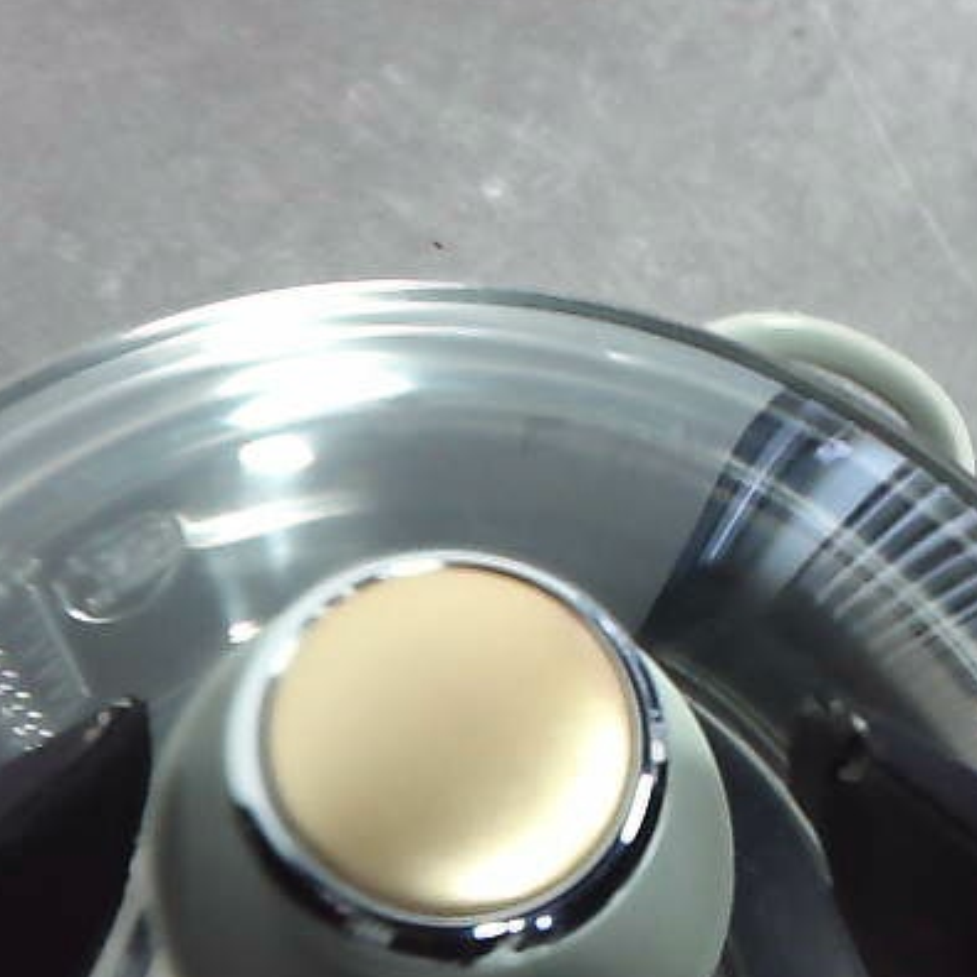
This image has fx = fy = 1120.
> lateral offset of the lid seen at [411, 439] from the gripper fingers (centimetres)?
Left: 1.3 centimetres
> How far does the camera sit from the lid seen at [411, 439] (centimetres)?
About 23.0 centimetres
